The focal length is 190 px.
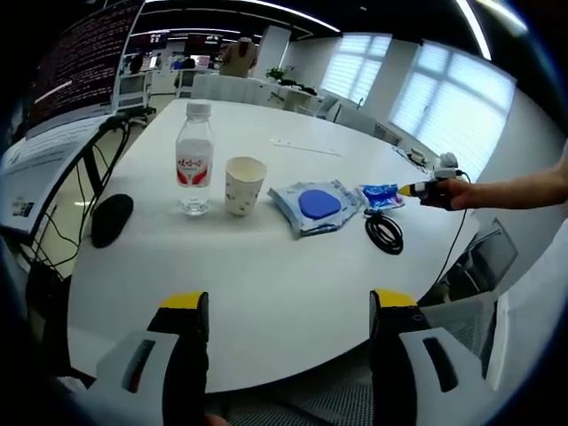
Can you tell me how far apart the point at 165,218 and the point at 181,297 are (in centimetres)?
21.5

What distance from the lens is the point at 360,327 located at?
0.216 metres

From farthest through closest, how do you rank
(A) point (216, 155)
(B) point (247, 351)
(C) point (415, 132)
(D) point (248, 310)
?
(C) point (415, 132) > (A) point (216, 155) > (D) point (248, 310) > (B) point (247, 351)

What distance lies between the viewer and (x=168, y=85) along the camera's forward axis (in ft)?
10.743

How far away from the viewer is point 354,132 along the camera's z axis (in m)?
1.246

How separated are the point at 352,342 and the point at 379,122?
337.2 centimetres

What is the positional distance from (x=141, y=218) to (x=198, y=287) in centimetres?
15.2

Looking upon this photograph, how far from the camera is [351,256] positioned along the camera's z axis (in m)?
0.316

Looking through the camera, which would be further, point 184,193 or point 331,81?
point 331,81

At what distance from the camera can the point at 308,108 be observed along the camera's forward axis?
3103 mm

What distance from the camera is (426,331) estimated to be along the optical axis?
2.18 inches

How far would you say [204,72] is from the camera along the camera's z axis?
1.808m

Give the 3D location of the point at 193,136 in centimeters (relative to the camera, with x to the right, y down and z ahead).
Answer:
(-11.7, -9.2, 19.3)

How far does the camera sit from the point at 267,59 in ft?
14.458

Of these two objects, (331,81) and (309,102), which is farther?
(331,81)

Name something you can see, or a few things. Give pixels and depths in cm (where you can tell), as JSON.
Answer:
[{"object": "blue snack packet", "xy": [382, 195], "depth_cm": 46.0}, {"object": "clear water bottle", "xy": [194, 160]}, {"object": "white round table", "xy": [266, 284], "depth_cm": 23.2}, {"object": "blue disc", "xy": [315, 206], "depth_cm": 37.2}, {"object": "paper cup", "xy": [244, 185], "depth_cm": 25.3}, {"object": "coiled black cable", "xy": [384, 232]}]

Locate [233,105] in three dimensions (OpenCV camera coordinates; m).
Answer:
(-0.304, -0.582, 0.874)

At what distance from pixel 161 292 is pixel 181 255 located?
0.061 m
